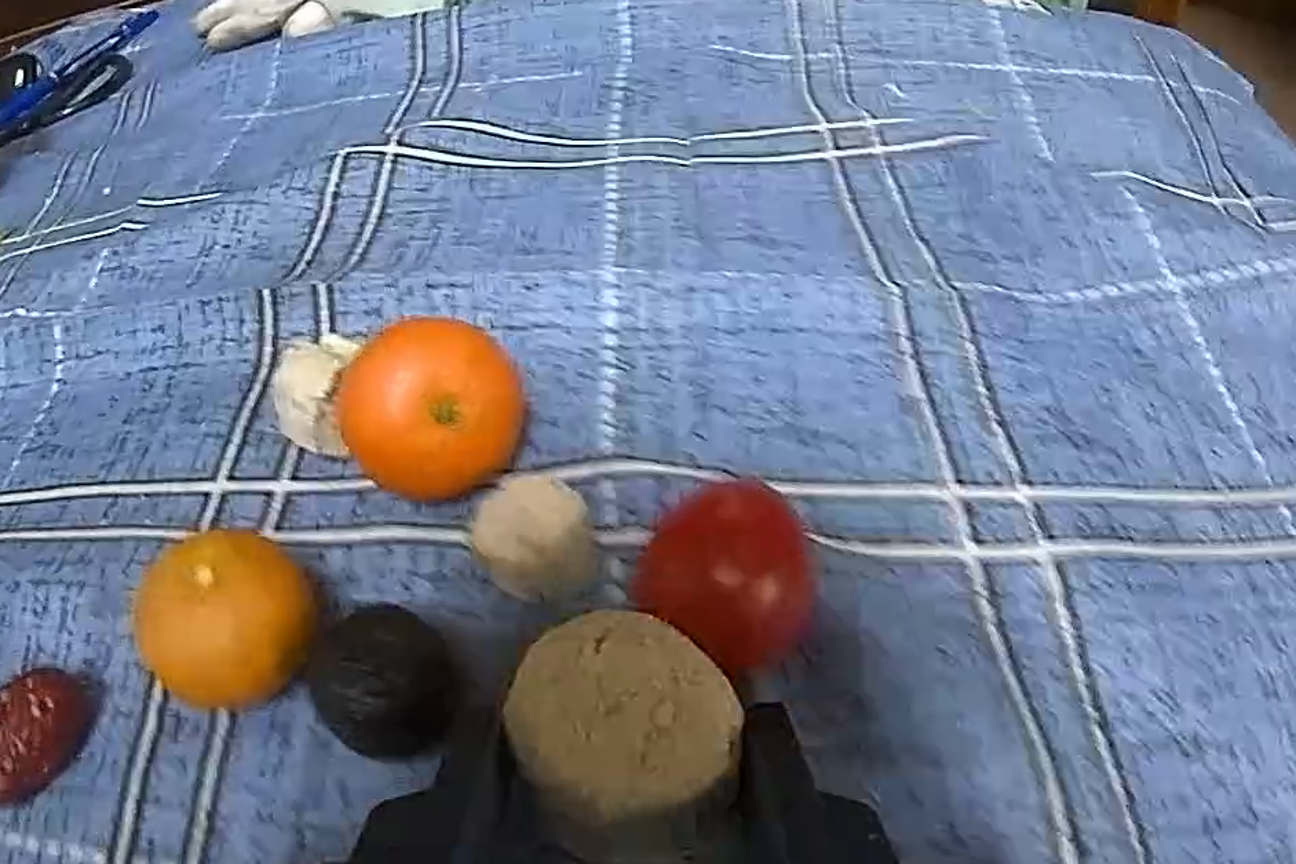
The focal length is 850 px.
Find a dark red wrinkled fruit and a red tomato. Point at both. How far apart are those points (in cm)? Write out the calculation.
Dark red wrinkled fruit: pixel (32, 736), depth: about 12.4 cm
Red tomato: pixel (725, 575), depth: about 12.5 cm
Difference across the image: about 12.6 cm
Depth difference = 12.5 - 12.4 = 0.1 cm
Straight-line distance = sqrt(difference across the image^2 + depth difference^2) = sqrt(12.6^2 + 0.1^2) = 12.6 cm
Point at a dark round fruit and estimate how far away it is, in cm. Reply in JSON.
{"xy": [383, 681], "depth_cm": 12.6}
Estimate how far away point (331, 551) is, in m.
0.161
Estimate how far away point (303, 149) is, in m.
0.272
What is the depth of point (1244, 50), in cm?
247.7
